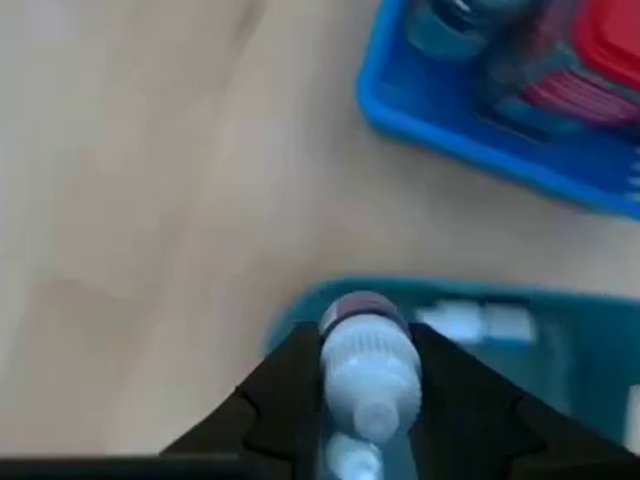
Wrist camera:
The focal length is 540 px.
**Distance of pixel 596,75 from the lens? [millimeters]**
about 169mm

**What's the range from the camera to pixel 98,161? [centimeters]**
about 21cm

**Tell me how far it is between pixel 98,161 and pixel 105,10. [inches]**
about 2in

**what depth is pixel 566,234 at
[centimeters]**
about 25cm

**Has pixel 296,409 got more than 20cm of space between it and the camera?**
no

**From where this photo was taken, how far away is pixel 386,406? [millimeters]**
about 80mm

